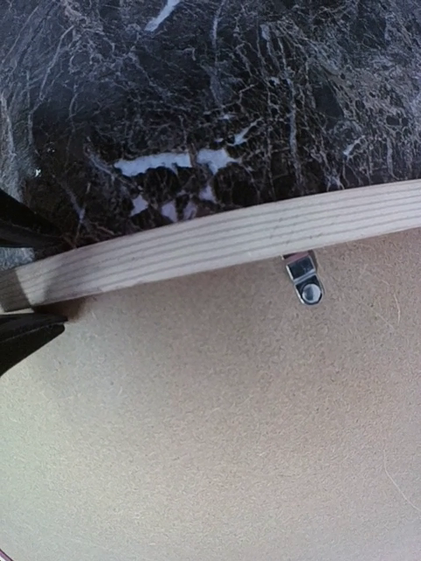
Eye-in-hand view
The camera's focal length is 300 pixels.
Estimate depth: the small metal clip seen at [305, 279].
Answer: 4 inches
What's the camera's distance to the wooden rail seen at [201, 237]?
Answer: 4 inches
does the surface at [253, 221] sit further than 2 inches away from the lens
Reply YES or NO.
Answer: YES
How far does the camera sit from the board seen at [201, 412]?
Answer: 4 inches
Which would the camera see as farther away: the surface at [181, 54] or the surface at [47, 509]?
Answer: The surface at [47, 509]
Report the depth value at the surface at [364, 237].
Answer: 3 inches
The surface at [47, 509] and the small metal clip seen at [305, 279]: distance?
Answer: 8 inches
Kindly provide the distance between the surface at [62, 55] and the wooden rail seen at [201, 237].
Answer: 4 inches
